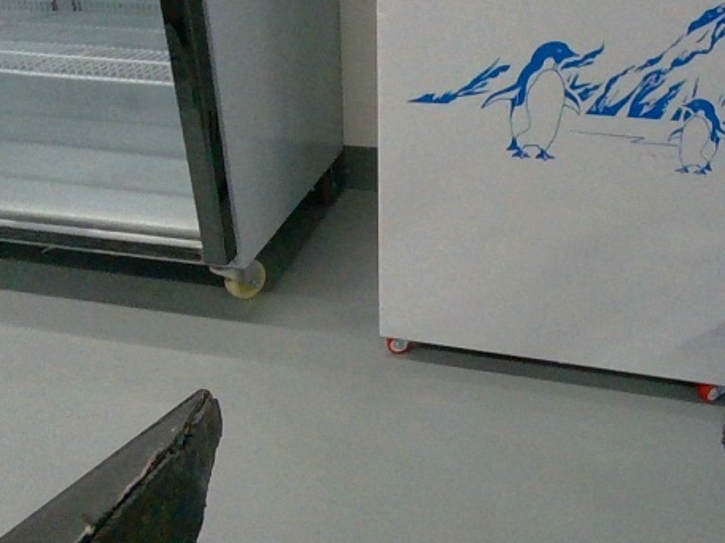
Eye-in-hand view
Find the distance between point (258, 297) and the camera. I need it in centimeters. 104.2 centimeters
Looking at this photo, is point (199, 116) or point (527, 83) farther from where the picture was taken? point (199, 116)
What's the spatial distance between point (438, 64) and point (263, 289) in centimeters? 52.2 centimeters
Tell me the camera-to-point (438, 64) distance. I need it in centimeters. 66.7 centimeters
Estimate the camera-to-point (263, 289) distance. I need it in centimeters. 105.9 centimeters
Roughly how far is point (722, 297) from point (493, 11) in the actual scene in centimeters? 41.9 centimeters
